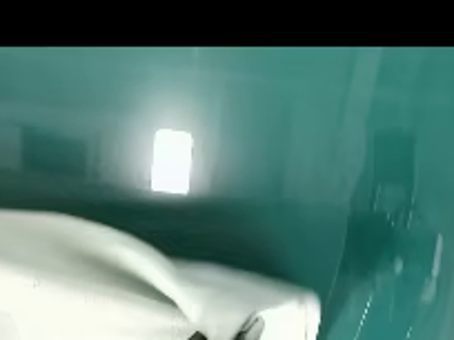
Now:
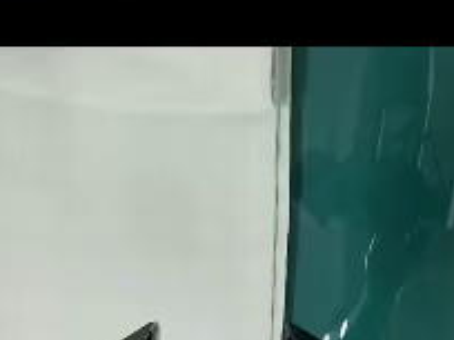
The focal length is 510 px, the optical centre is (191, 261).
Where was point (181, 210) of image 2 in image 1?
out of view
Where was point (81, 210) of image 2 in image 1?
out of view
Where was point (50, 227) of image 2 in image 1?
out of view
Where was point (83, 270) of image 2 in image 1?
out of view
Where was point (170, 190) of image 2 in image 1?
out of view
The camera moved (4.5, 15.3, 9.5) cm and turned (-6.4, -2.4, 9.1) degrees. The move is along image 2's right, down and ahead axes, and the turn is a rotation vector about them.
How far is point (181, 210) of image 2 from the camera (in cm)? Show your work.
In image 1: out of view, so can't triangulate
Depth ≈ 26.1 cm
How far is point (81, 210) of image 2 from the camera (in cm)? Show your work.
In image 1: out of view, so can't triangulate
Depth ≈ 28.0 cm
